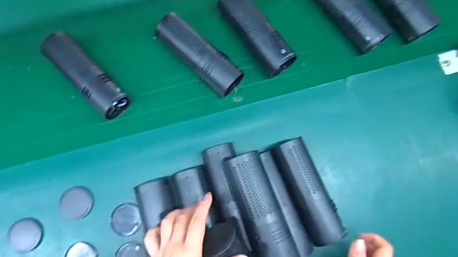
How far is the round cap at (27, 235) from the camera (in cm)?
48.0
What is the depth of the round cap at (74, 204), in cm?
49.1
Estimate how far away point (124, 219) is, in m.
0.492
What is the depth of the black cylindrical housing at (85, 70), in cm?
51.2
